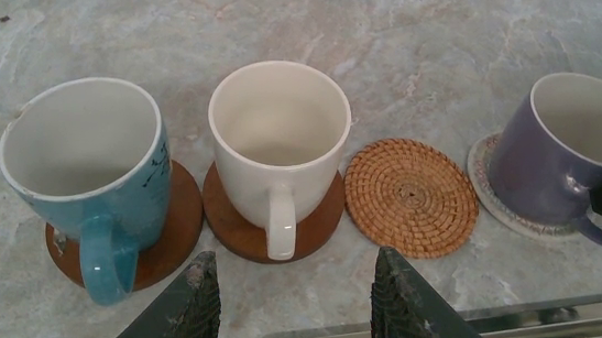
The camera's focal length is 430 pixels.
Prompt: Suppose the picture is reflected across a vertical line. Would the purple cup at (566, 149) then sit to the left or right of the teal cup at (88, 159)?
Response: left

Prompt: If a cursor moved straight across the picture from left to right, would it pass the teal cup at (88, 159) before the purple cup at (566, 149)?
Response: yes

Prompt: Suppose a camera move to centre the woven coaster at (411, 195) is too large. Which side of centre will the woven coaster at (411, 195) end up on, left or right?
Response: left

